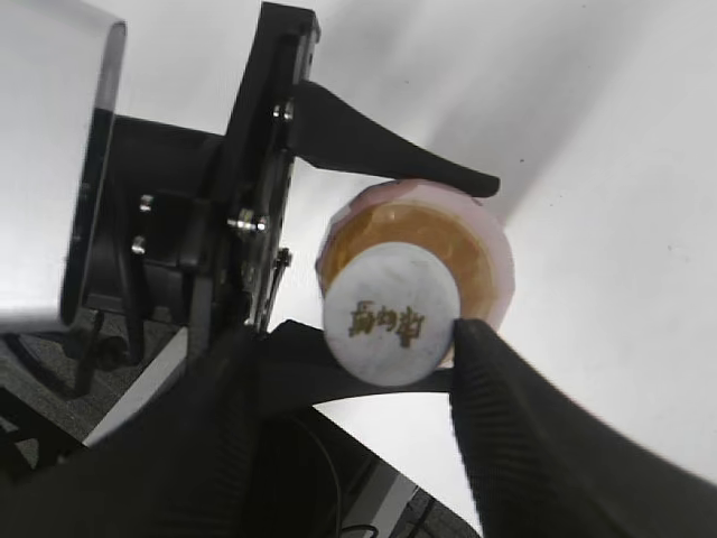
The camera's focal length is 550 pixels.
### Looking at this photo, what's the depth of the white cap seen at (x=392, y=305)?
12cm.

